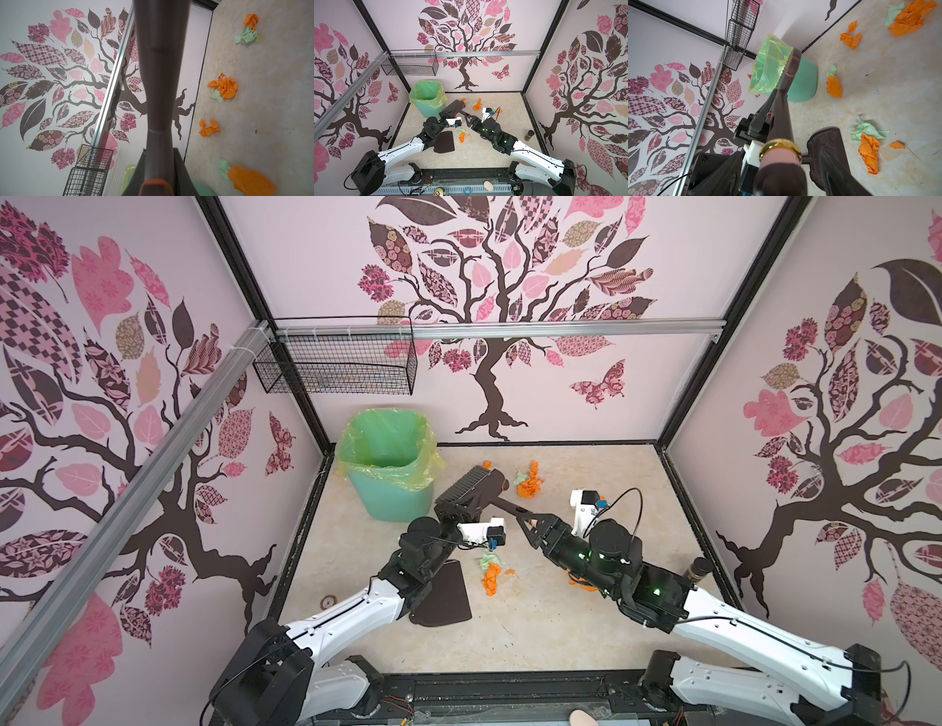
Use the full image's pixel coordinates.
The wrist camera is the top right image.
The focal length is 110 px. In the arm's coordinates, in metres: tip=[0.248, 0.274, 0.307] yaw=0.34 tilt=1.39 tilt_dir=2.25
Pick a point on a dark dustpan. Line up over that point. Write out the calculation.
Dark dustpan: at (823, 144)
Spot straight below the gripper: (922, 175)
Gap right in the picture ≈ -0.191 m
Gap up in the picture ≈ 0.102 m
Picture right, in the arm's axes = (cos(yaw), sin(yaw)) = (cos(0.34), sin(0.34)) = (0.943, 0.333)
Picture up, in the arm's axes = (-sin(yaw), cos(yaw)) = (-0.333, 0.943)
Move = gap right × picture right + gap up × picture up = -0.191 × (0.943, 0.333) + 0.102 × (-0.333, 0.943) = (-0.214, 0.033) m
Goal = tip + move = (0.248, 0.274) + (-0.214, 0.033) = (0.034, 0.307) m
Distance to move = √((-0.214)² + 0.033²) = 0.217 m
Already lined up (within 0.02 m)? 0.217 ≥ 0.02, so no
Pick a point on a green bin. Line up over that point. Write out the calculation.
Green bin: at (772, 68)
Spot straight below the gripper: (922, 175)
Gap right in the picture ≈ -0.129 m
Gap up in the picture ≈ 0.294 m
Picture right, in the arm's axes = (cos(yaw), sin(yaw)) = (cos(0.34), sin(0.34)) = (0.943, 0.333)
Picture up, in the arm's axes = (-sin(yaw), cos(yaw)) = (-0.333, 0.943)
Move = gap right × picture right + gap up × picture up = -0.129 × (0.943, 0.333) + 0.294 × (-0.333, 0.943) = (-0.220, 0.234) m
Goal = tip + move = (0.248, 0.274) + (-0.220, 0.234) = (0.028, 0.508) m
Distance to move = √((-0.220)² + 0.234²) = 0.321 m
Already lined up (within 0.02 m)? 0.321 ≥ 0.02, so no
